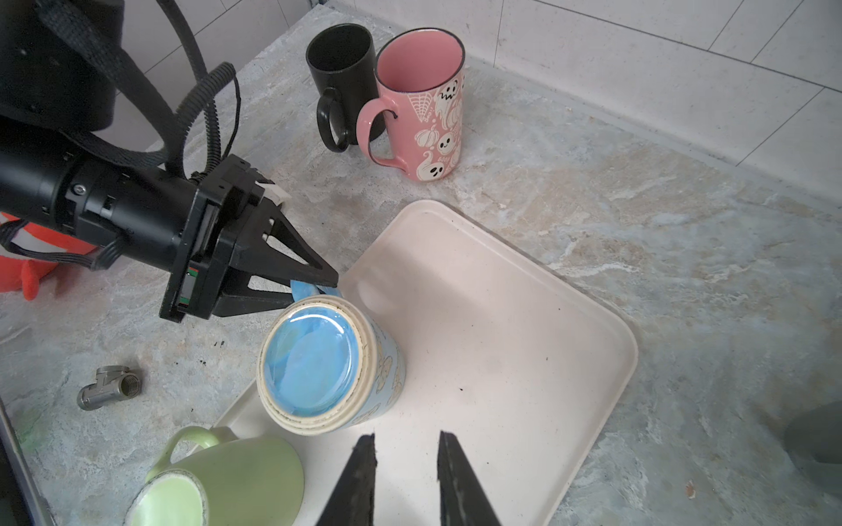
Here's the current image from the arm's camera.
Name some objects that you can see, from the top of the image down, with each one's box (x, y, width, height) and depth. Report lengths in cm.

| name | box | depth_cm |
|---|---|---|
| black mug | [306, 23, 79, 129] | 37.8 |
| pink mug | [357, 28, 108, 153] | 32.2 |
| beige tray | [217, 201, 421, 325] | 28.5 |
| metal pipe fitting | [77, 366, 64, 45] | 30.7 |
| green mug | [124, 426, 179, 100] | 22.3 |

